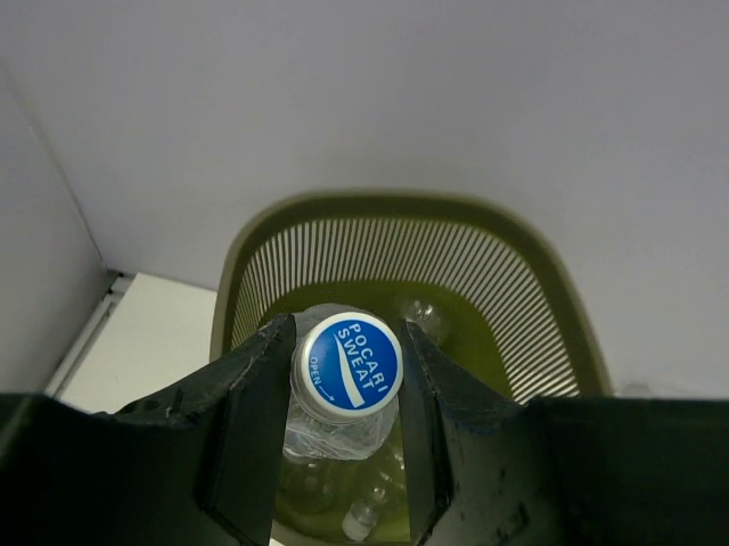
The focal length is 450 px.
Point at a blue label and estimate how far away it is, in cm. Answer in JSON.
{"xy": [353, 357], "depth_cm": 12.1}
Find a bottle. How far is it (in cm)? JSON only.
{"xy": [381, 495], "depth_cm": 45.2}
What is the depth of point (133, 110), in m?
0.41
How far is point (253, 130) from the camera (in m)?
0.40
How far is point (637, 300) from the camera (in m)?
0.47
